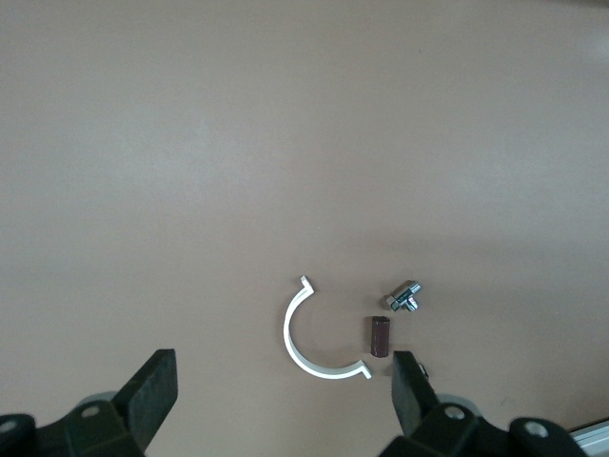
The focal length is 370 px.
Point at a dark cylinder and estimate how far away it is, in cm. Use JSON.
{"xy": [379, 345], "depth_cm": 59.8}
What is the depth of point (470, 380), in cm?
63.0
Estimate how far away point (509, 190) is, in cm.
59.8
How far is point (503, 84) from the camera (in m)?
0.581
